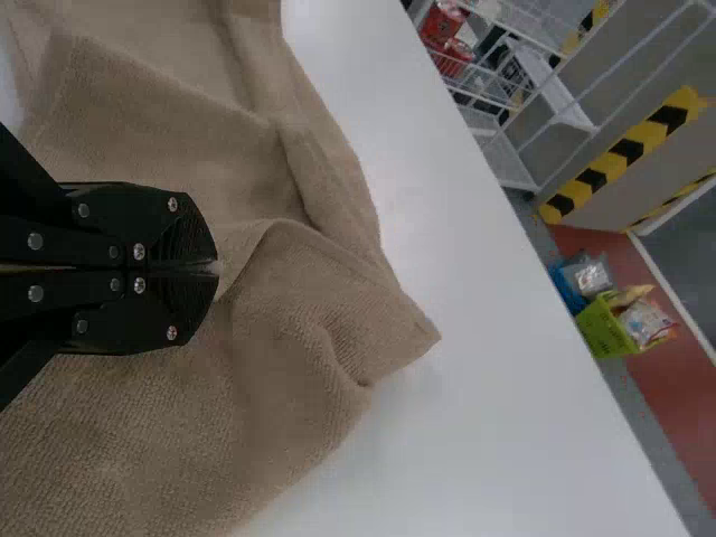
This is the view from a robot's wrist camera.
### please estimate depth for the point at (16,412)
Approximately 173 mm.

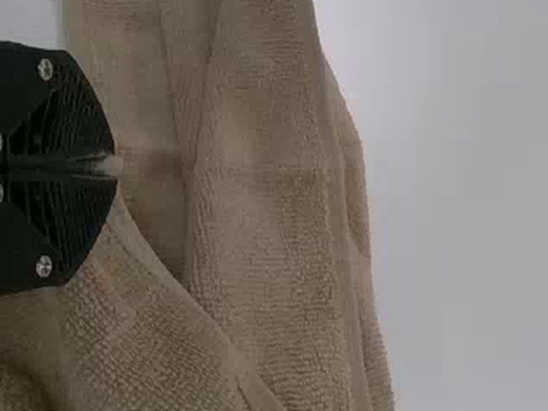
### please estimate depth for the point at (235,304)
Approximately 254 mm.

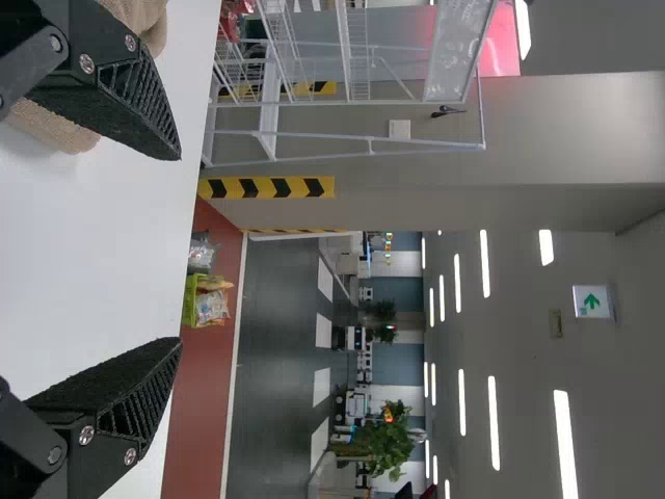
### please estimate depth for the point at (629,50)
Approximately 2727 mm.

